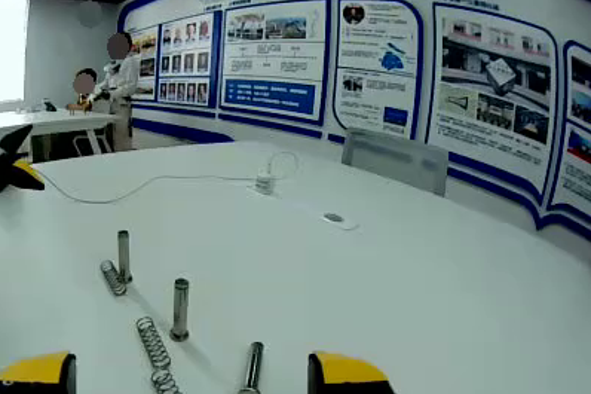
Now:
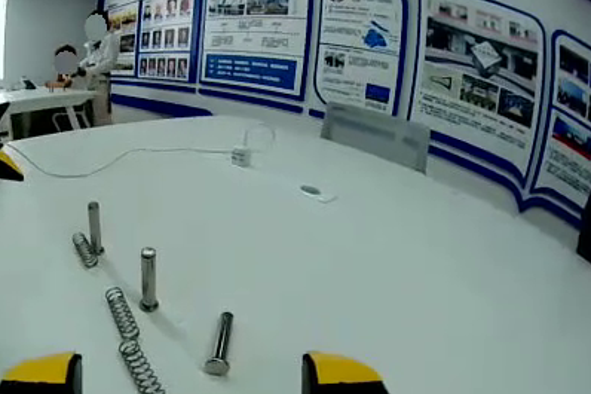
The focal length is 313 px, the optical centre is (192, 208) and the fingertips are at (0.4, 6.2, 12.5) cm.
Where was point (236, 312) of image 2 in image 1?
[265, 341]
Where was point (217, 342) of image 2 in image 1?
[248, 372]
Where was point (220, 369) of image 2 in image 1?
out of view
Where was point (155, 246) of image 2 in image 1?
[187, 276]
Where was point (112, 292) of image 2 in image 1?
[142, 321]
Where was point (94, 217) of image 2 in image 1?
[123, 245]
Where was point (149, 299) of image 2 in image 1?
[180, 329]
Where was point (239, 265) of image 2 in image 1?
[267, 294]
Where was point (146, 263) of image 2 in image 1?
[178, 294]
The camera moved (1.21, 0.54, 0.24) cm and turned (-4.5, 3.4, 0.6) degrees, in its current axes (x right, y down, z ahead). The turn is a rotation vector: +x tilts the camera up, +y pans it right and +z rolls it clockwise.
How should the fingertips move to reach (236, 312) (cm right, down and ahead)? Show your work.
Match in image 1: (265, 341)
Lens distortion: too large to triangulate
Depth by eye ~ 26.5 cm
Right of the camera ~ 3.8 cm
Down from the camera ~ 9.2 cm
From the fingertips = (right, down, depth) - fingertips = (3.8, 9.2, 26.5) - (0.4, 6.2, 12.5) = (3.4, 3.0, 14.0) cm
Is that point where the fingertips would close? no
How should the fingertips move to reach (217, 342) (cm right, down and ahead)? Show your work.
Match in image 1: (248, 372)
Lens distortion: too large to triangulate
Depth by eye ~ 21.9 cm
Right of the camera ~ 1.8 cm
Down from the camera ~ 10.1 cm
From the fingertips = (right, down, depth) - fingertips = (1.8, 10.1, 21.9) - (0.4, 6.2, 12.5) = (1.4, 3.9, 9.4) cm
Is that point where the fingertips would close? no
